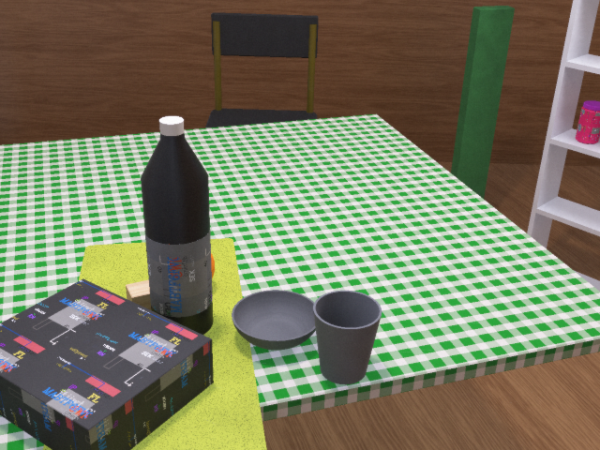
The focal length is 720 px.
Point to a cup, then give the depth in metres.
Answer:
(345, 343), 0.902 metres

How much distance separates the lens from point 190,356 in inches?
34.52

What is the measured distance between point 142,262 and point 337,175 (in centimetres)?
51.7

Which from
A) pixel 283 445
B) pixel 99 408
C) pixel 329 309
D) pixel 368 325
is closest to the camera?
pixel 99 408

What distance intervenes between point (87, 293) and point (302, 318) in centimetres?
30.4

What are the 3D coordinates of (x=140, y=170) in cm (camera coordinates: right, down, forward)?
(-34.3, -11.8, 154.7)

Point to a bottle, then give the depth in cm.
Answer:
(178, 230), 93.6 cm

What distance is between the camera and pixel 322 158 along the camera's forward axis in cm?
163.3

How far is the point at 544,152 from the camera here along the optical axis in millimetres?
2539

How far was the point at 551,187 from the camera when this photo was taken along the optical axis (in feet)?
8.725

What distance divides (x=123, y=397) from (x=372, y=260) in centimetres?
55.4

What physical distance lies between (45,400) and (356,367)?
380 mm

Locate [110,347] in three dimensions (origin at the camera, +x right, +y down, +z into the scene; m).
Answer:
(-0.233, 0.150, 0.883)

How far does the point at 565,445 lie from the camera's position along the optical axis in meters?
1.972

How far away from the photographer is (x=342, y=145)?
5.607 feet

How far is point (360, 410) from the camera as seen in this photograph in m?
2.075

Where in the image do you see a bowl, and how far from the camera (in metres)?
(275, 319), 1.061 metres

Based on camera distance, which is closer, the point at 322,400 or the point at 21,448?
the point at 21,448

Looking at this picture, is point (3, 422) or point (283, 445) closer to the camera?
point (3, 422)

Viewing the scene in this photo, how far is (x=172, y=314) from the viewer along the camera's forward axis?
0.996m
